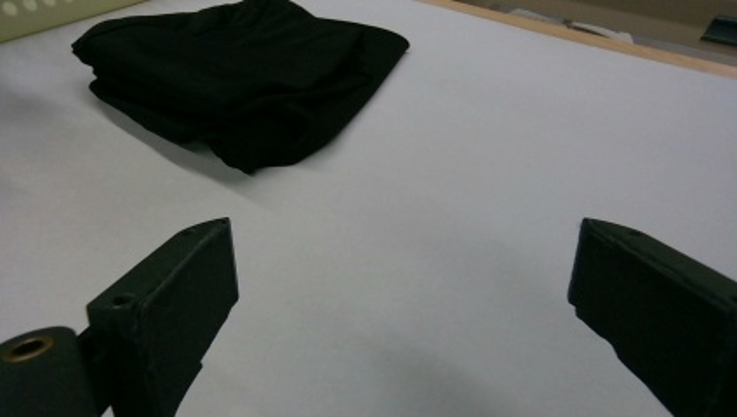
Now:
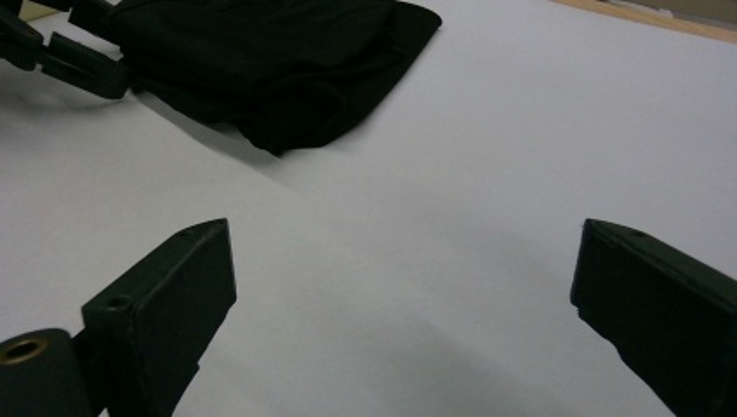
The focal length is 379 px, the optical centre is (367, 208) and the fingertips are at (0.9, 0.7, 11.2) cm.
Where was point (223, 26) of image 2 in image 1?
[195, 50]
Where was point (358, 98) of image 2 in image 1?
[328, 118]
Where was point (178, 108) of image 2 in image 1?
[151, 129]
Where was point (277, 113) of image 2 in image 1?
[248, 133]
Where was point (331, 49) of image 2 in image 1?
[301, 71]
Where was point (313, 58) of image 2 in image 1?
[284, 80]
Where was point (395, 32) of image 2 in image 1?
[364, 54]
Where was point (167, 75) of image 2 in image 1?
[140, 97]
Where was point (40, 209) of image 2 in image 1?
[9, 230]
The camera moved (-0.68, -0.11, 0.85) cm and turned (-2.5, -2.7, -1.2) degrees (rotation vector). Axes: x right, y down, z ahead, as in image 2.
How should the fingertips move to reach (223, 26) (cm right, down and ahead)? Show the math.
Same point in image 1: (195, 50)
Lens distortion: small
Without the rotation = (195, 50) rotated by (2.5, 2.7, 1.2) degrees = (217, 30)
Disparity in x = 217 - 223 = -6 px, too small to triangulate
Depth ≈ 22.5 cm
Right of the camera ≈ -8.7 cm
Down from the camera ≈ -10.9 cm
From the fingertips = (right, down, depth) - fingertips = (-8.7, -10.9, 22.5) - (0.9, 0.7, 11.2) = (-9.6, -11.6, 11.3) cm
Between the fingers? no
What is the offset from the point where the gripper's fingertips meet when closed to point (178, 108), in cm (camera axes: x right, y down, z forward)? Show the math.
Same point in image 1: (151, 129)
Lens distortion: small
Without the rotation = (151, 129) rotated by (2.5, 2.7, 1.2) degrees = (174, 110)
Disparity in x = 174 - 178 = -4 px, too small to triangulate
Depth ≈ 21.8 cm
Right of the camera = (x - centre x) × depth / focal length = (178 - 367) × 21.8 / 379 = -10.9 cm
Down from the camera = (y - centre y) × depth / focal length = (108 - 208) × 21.8 / 379 = -5.8 cm
From the fingertips = (right, down, depth) - fingertips = (-10.9, -5.8, 21.8) - (0.9, 0.7, 11.2) = (-11.8, -6.5, 10.6) cm
Between the fingers? no
